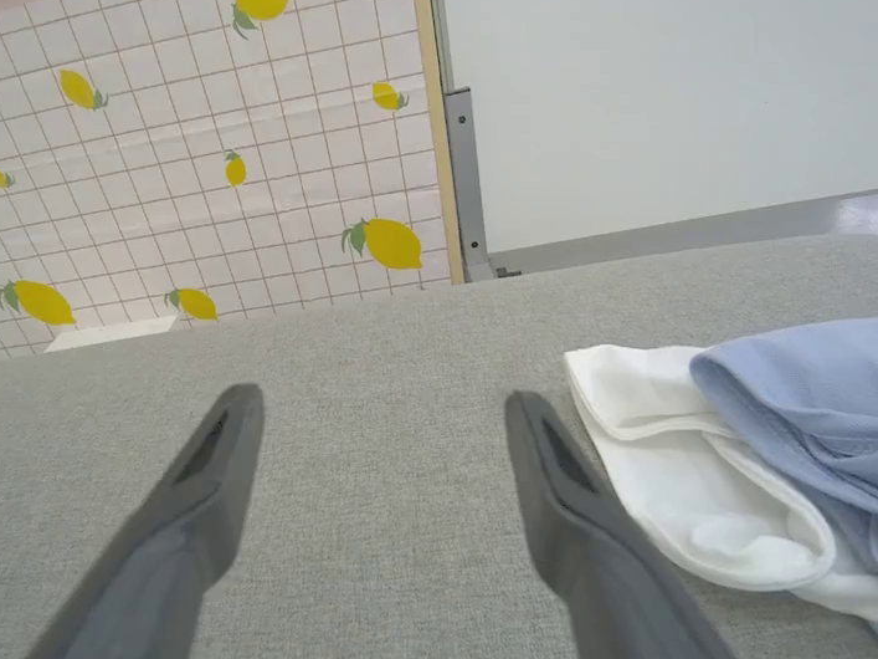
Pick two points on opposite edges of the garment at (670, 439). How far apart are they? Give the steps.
True size ≈ 12.8 cm
Endpoints: (588, 348), (818, 603)
Apparent size = √((818 - 588)² + (603 - 348)²) = 343 px
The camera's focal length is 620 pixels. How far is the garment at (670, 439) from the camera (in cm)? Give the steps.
Depth = focal length · true size / apparent size = 620 · 12.8 / 343 = 23.1 cm
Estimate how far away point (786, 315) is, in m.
0.337
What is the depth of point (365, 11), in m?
0.783
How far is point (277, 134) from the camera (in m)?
0.871
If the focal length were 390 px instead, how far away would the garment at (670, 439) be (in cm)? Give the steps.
Depth = focal length · true size / apparent size = 390 · 12.8 / 343 = 14.6 cm
